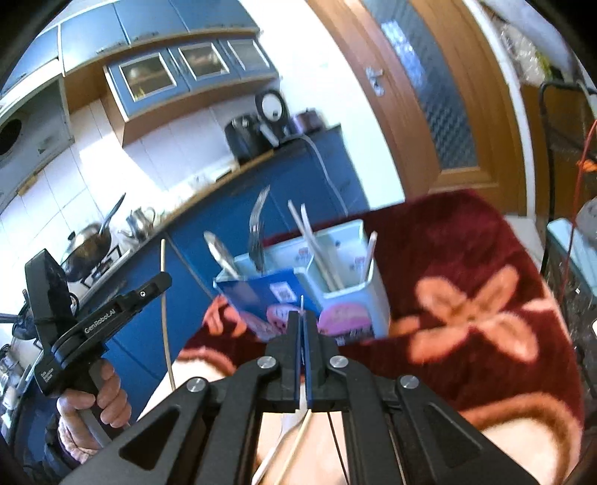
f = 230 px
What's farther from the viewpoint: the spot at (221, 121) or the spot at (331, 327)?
the spot at (221, 121)
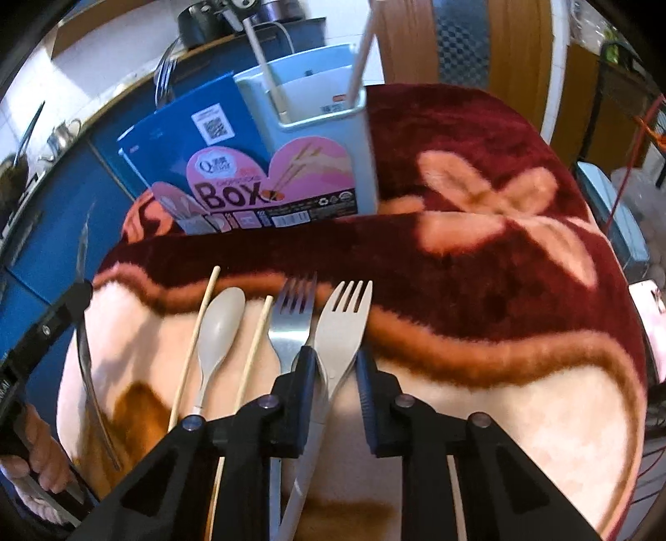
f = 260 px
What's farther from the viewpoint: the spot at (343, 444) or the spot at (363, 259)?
the spot at (363, 259)
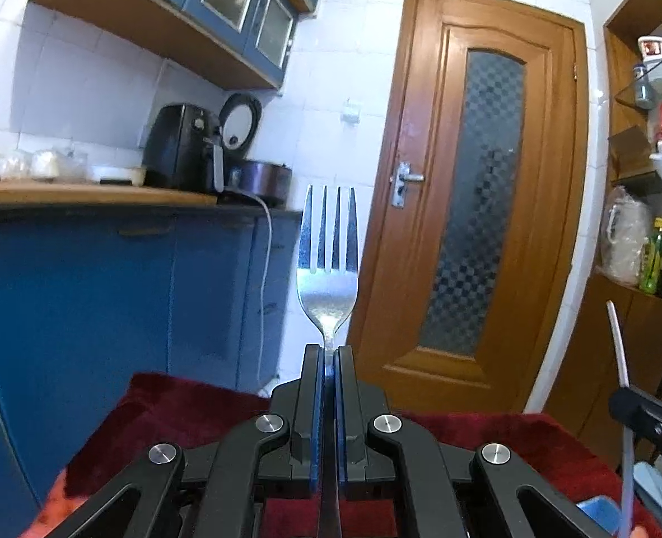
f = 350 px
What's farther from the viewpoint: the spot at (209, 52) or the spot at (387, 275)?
the spot at (387, 275)
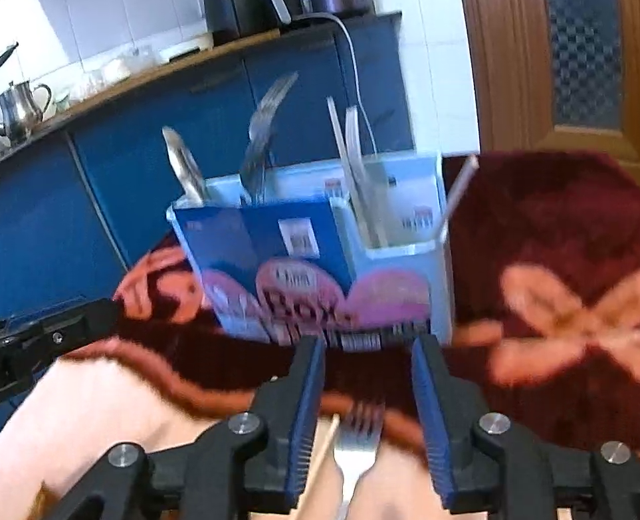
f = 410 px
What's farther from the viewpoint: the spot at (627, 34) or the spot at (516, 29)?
the spot at (516, 29)
